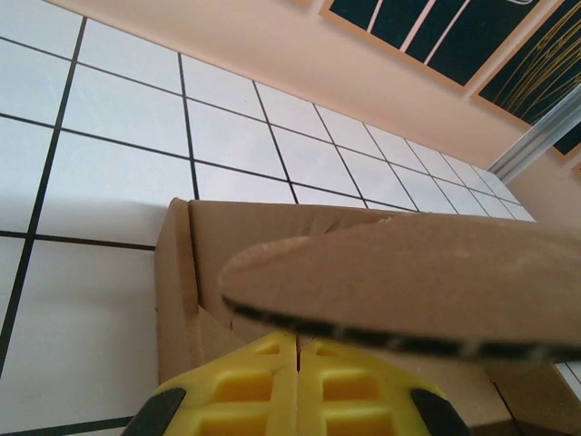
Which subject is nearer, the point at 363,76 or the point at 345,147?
the point at 345,147

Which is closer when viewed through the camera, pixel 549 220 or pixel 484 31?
pixel 484 31

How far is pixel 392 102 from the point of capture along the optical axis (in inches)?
24.31

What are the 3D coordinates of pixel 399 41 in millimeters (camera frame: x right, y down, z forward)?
(168, -270, 538)

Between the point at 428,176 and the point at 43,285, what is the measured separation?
1.733 feet

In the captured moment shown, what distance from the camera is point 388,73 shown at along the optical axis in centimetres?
57.2

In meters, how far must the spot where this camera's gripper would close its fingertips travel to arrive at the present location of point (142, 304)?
0.138

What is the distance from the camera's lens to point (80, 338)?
175 mm

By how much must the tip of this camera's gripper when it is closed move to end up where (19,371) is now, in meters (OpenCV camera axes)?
(-0.119, 0.032, 0.061)

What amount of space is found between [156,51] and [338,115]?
0.270 m

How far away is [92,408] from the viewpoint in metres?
0.159

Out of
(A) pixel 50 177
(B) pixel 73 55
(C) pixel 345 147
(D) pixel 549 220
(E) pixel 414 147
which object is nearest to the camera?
(A) pixel 50 177

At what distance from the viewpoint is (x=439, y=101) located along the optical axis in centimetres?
64.6

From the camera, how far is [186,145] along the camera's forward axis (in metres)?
0.318

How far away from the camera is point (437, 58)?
1.896ft

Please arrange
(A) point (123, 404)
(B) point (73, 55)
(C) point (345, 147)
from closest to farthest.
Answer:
(A) point (123, 404) → (B) point (73, 55) → (C) point (345, 147)

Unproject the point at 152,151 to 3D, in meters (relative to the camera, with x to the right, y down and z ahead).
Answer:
(-0.111, -0.056, 0.291)

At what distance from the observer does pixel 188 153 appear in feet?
1.021

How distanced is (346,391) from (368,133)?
0.527 m

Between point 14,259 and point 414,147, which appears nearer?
point 14,259

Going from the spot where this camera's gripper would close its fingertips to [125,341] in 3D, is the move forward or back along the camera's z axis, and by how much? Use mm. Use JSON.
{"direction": "forward", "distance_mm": 91}

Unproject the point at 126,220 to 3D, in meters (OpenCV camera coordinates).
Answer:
(-0.106, 0.000, 0.235)

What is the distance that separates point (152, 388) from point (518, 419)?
0.298 m

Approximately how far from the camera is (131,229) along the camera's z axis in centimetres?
23.2

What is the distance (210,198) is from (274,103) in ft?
0.753

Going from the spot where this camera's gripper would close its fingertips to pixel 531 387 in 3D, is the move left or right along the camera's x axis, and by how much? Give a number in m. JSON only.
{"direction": "right", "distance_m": 0.200}
